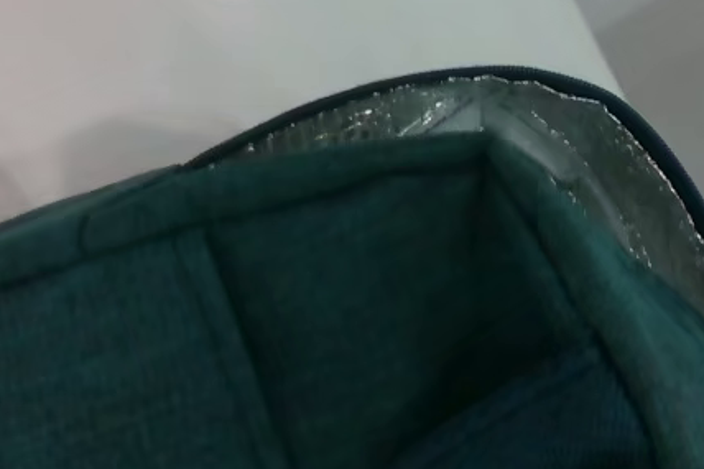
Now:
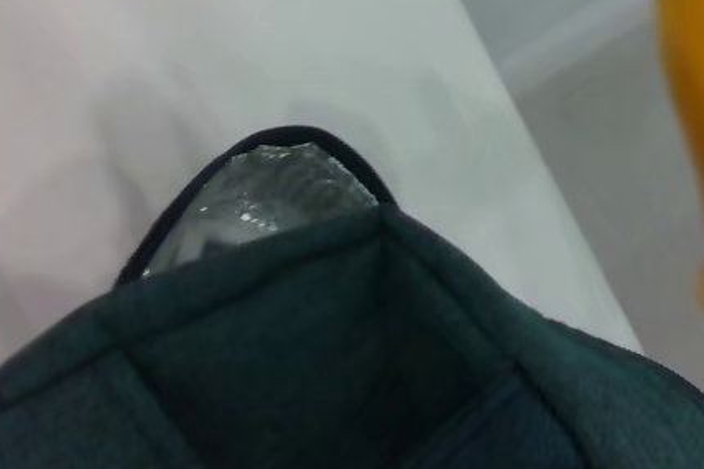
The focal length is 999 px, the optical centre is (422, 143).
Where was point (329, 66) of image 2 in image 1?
[415, 2]
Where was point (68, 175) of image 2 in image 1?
[177, 104]
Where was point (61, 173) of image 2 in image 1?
[171, 102]
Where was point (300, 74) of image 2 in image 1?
[386, 10]
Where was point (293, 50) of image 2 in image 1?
out of view
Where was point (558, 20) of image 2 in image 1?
out of view
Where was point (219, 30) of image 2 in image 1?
out of view
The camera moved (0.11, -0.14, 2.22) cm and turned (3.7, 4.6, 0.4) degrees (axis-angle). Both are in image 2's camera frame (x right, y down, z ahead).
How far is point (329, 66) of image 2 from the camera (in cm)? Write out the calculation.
Match in image 1: (415, 2)
Lens distortion: small
Corrected for the turn = (415, 2) rotated by (-3.7, -4.6, -0.4) degrees = (334, 67)
Shift in x = 334 - 329 = 5 px, too small to triangulate
Depth: about 63.1 cm
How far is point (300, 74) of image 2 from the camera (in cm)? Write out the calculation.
Match in image 1: (386, 10)
Lens distortion: small
Corrected for the turn = (386, 10) rotated by (-3.7, -4.6, -0.4) degrees = (305, 75)
Shift in x = 305 - 300 = 5 px, too small to triangulate
Depth: about 59.5 cm
